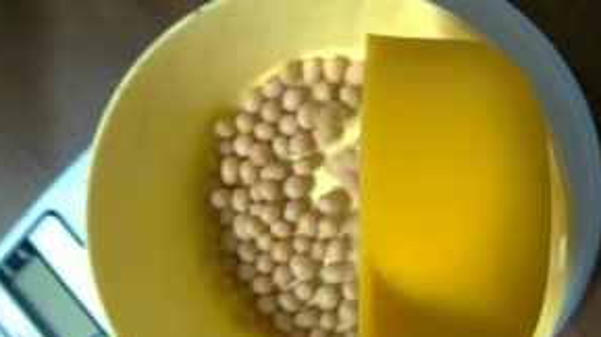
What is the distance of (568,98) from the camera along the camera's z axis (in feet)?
0.622

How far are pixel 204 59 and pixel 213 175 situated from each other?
1.66 inches

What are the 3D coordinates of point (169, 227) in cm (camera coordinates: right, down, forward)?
(-3.6, 1.7, 19.2)

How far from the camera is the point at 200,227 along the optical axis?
20.3 cm

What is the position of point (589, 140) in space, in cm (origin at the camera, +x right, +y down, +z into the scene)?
(8.6, -0.8, 19.5)

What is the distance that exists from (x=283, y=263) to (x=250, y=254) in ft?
0.036

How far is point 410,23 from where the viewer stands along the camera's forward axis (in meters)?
0.157

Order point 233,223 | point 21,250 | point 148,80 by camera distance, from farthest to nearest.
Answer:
point 21,250, point 233,223, point 148,80

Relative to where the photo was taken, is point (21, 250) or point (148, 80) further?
point (21, 250)

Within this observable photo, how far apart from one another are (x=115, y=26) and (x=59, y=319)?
0.365 ft

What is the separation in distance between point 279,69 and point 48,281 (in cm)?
13.0

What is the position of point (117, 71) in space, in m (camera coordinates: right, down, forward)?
(-0.068, -0.036, 0.261)

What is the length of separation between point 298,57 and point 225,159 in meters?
0.038

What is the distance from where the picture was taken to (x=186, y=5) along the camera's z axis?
253mm

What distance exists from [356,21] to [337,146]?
0.039 m

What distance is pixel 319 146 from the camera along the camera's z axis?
0.192 metres

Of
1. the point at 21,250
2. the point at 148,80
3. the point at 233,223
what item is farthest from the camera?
the point at 21,250

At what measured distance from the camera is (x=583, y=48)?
0.219m

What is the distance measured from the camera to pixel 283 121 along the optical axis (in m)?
0.193

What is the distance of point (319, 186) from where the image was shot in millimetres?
196

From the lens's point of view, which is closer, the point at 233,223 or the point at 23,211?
the point at 233,223

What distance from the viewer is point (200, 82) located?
0.179 m
